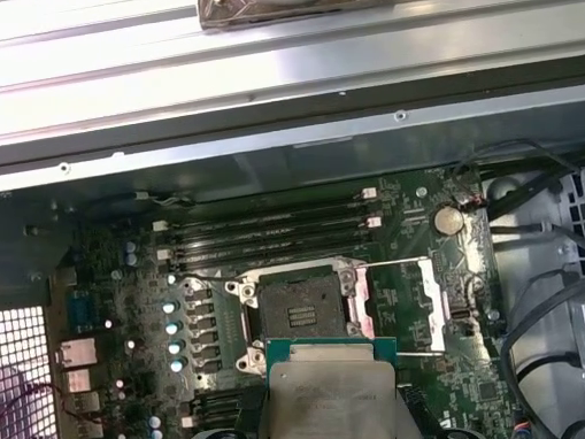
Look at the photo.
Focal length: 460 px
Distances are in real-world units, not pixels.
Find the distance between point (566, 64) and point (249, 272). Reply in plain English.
About 227mm, straight-line.

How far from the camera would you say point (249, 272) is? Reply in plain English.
327mm.

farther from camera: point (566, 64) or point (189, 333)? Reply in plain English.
Point (189, 333) is further.

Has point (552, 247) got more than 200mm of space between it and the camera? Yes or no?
Yes

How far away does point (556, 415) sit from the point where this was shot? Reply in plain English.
I'd estimate 321mm.

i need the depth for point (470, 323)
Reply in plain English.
The depth is 317mm.

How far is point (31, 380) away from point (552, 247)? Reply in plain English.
approx 364mm

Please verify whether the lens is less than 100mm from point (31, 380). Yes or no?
No

